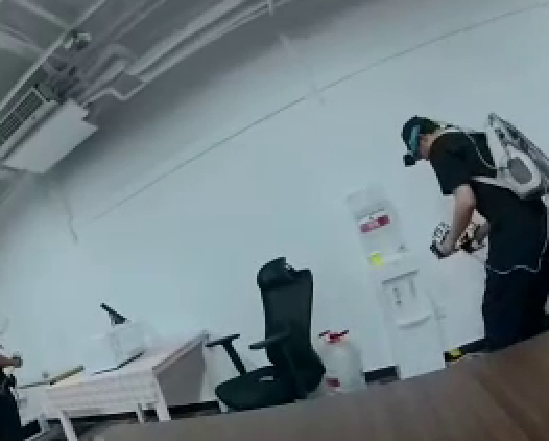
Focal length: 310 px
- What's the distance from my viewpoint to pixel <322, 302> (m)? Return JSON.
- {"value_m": 2.41}
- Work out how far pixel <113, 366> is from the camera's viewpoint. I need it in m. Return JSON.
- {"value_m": 1.71}
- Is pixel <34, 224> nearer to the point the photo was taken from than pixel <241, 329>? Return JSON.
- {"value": false}
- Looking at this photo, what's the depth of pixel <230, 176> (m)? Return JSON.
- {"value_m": 2.62}
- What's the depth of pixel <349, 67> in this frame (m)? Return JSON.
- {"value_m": 2.54}
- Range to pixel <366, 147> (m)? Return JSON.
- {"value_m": 2.46}
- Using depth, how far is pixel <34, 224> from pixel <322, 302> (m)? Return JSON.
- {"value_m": 3.16}
